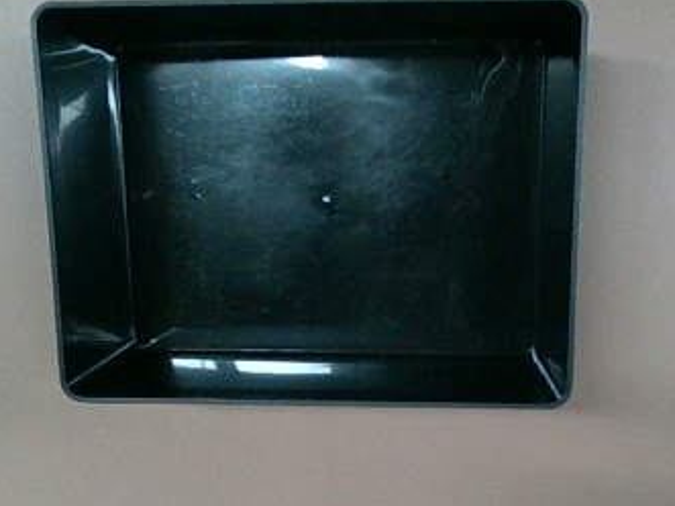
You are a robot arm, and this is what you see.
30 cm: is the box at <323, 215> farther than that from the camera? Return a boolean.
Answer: true
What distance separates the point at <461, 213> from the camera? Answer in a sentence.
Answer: The camera is separated from the point at <461, 213> by 56.5 cm.
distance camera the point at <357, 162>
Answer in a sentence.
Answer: In camera coordinates, the point at <357, 162> has a depth of 57.2 cm.
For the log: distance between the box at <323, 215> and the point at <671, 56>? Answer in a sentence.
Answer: The point at <671, 56> lies at a distance from the box at <323, 215> of about 26.6 cm.
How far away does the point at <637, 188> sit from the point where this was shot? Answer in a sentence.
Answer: The distance from the camera to the point at <637, 188> comes out to 54.9 cm.
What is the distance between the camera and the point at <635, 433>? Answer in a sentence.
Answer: From the look of it, the point at <635, 433> is 56.3 cm from the camera.
